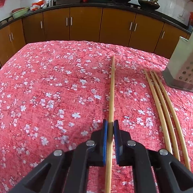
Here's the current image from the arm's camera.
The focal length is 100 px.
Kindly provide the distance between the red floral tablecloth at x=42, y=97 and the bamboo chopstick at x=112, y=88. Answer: ~0.114m
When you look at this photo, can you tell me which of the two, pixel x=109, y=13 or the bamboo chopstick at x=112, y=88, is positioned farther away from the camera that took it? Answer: Pixel x=109, y=13 sits farther back.
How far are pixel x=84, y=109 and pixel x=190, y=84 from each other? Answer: Approximately 0.237m.
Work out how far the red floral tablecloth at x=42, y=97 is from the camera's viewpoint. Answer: Its depth is about 0.150m.
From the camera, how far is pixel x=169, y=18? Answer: About 1.084m from the camera.
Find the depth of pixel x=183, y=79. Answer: 0.163m or so.
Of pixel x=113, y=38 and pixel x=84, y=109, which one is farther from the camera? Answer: pixel x=113, y=38
